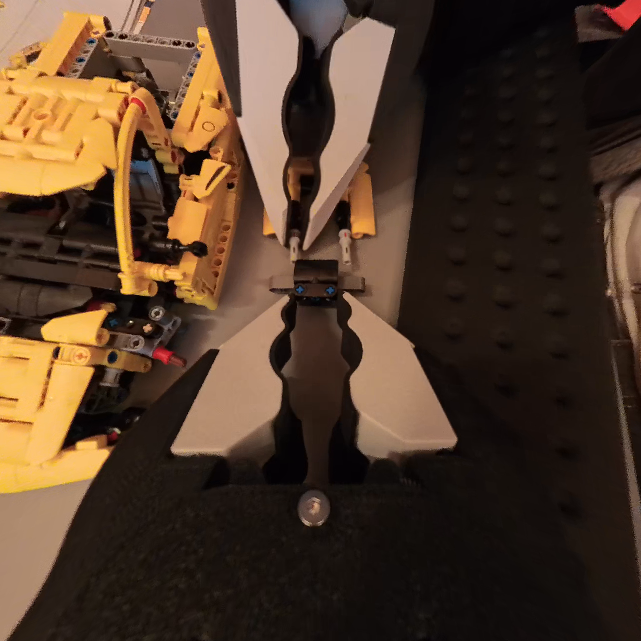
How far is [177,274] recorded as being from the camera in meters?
0.118

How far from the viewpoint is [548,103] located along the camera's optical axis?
0.176m

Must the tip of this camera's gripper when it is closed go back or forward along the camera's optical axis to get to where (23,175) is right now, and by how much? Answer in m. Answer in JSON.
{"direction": "back", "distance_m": 0.052}

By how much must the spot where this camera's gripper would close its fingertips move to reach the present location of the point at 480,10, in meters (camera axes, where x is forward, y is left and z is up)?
(0.024, -0.105, 0.190)

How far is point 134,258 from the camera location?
123mm

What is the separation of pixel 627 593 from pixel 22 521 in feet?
0.833

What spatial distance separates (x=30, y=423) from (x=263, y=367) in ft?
0.329

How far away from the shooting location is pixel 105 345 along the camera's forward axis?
12.2cm

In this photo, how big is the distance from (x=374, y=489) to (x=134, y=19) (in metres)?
0.379

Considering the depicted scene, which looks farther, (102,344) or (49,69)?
(49,69)

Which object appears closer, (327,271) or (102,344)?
(102,344)

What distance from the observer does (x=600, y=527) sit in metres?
0.106

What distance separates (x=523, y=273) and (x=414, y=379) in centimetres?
10.8

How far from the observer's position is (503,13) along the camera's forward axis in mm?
180

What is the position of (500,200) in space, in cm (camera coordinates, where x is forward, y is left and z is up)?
(15.7, -10.5, 7.0)

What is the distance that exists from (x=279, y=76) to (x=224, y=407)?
136mm

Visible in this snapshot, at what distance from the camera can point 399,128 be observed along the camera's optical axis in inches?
7.98

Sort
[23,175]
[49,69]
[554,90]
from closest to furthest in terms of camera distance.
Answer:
[23,175] < [49,69] < [554,90]

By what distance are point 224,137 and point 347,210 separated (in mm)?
80

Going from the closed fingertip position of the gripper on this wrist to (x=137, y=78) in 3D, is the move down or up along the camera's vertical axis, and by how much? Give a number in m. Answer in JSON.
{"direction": "up", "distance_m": 0.144}

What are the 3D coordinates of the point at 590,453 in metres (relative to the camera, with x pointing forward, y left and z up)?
(0.114, -0.115, -0.056)

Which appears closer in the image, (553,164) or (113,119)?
(113,119)

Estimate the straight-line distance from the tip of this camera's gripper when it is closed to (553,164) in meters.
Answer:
0.161

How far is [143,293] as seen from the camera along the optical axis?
0.120 metres

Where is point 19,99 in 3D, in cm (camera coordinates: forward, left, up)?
(11.1, 12.4, 9.1)

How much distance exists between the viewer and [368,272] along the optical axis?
16.8 centimetres

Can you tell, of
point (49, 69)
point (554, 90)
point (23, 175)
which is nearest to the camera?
point (23, 175)
